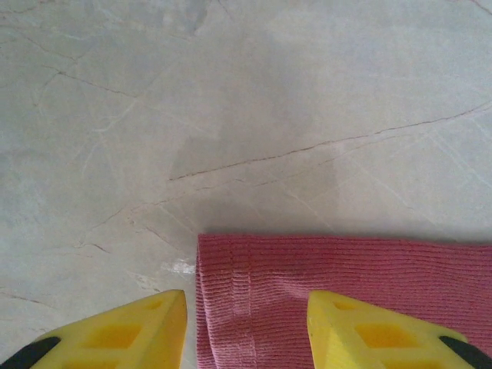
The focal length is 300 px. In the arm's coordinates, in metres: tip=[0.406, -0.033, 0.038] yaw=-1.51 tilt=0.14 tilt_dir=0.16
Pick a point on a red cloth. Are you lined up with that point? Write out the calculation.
Red cloth: pixel (255, 280)
Where the gripper would land: (244, 278)
Offset right in the image ≈ 0.003 m
Offset up in the image ≈ -0.001 m
Image right, in the arm's axes = (cos(yaw), sin(yaw)) = (cos(-1.51), sin(-1.51)) = (0.061, -0.998)
Image up, in the arm's axes = (-sin(yaw), cos(yaw)) = (0.998, 0.061)
Move = offset right · image right + offset up · image up = 0.003 · (0.061, -0.998) + (-0.001) · (0.998, 0.061) = (-0.001, -0.003) m
Goal = tip + move = (0.406, -0.033) + (-0.001, -0.003) = (0.405, -0.036) m
Distance to move = √((-0.001)² + (-0.003)²) = 0.003 m
Lined up (within 0.02 m)? 0.003 < 0.02, so yes
